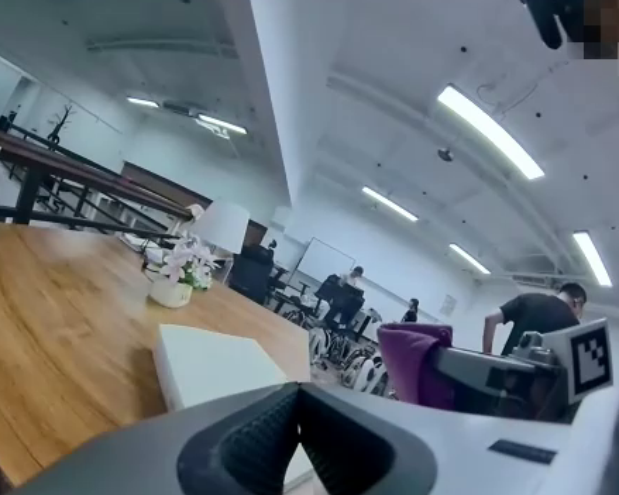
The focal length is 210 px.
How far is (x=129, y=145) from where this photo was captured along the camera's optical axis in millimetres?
4745

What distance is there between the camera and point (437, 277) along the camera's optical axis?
4732 millimetres

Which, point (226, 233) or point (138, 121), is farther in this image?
point (138, 121)

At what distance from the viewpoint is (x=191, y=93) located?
3.683 metres

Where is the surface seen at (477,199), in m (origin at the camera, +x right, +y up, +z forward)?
(2.894, 0.897, 3.206)

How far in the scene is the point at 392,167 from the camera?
3.770m

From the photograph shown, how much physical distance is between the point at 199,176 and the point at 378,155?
161.11 inches

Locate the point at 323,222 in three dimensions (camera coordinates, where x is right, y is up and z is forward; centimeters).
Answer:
(32.4, 58.6, 490.8)

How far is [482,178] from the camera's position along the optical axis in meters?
2.615

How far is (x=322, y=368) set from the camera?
2.460 metres

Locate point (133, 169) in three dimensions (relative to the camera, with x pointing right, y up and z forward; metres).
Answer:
(-4.770, 2.292, 4.723)

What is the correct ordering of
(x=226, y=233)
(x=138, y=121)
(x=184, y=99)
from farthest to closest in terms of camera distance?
(x=138, y=121), (x=184, y=99), (x=226, y=233)

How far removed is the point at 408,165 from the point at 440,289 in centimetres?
304.9

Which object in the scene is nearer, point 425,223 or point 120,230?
point 120,230

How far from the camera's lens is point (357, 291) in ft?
11.285

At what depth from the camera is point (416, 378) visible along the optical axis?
0.584ft

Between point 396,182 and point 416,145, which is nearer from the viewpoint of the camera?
point 416,145

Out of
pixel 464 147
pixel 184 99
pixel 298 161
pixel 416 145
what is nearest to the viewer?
pixel 464 147

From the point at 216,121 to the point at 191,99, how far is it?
2.964 feet

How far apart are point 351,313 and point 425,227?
3.016 meters

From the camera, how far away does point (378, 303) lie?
4607 mm

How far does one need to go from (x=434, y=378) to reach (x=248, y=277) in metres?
2.176

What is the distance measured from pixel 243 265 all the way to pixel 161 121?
5816 millimetres
